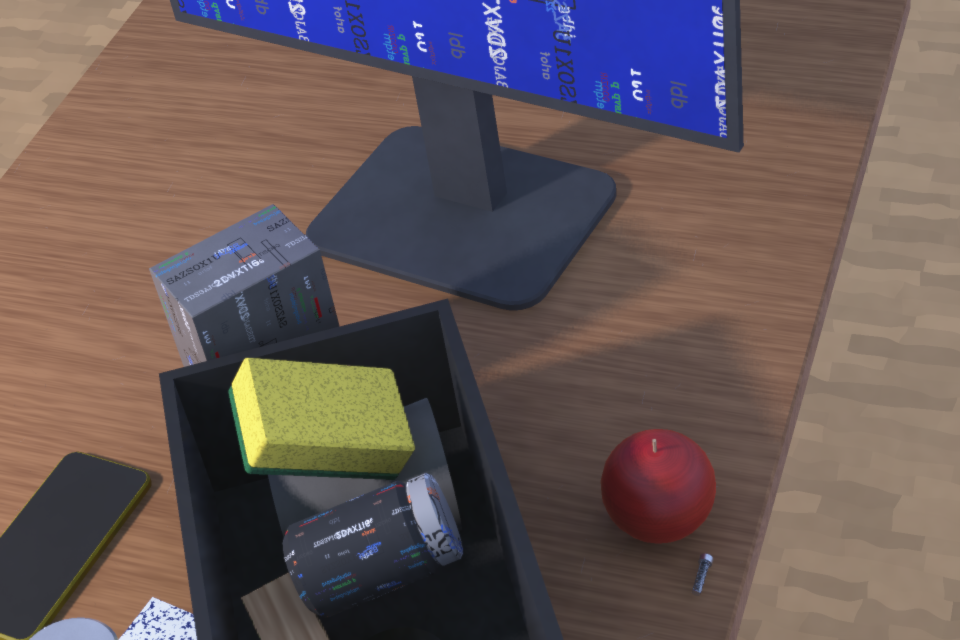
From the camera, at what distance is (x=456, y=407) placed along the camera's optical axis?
1.22 meters

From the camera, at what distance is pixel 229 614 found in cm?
110.3

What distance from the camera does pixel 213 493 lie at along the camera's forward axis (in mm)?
1207

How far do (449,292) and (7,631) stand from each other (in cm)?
41.8

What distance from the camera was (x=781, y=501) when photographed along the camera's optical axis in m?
2.19

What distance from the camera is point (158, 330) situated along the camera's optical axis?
1350 millimetres

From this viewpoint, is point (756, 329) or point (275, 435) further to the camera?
point (756, 329)

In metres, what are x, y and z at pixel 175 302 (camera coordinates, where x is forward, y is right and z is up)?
(1.140, -0.203, 0.012)

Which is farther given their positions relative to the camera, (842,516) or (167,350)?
(842,516)

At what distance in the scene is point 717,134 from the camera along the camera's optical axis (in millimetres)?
1193

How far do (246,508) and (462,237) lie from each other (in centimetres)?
30.1

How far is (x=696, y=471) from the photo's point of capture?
1098mm

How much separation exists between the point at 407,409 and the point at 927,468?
1247 millimetres

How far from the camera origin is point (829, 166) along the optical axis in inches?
54.65

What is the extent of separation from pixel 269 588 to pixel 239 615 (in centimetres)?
8.4

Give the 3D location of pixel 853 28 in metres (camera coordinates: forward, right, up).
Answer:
(1.518, 0.333, 0.260)

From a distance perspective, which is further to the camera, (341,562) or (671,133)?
(671,133)
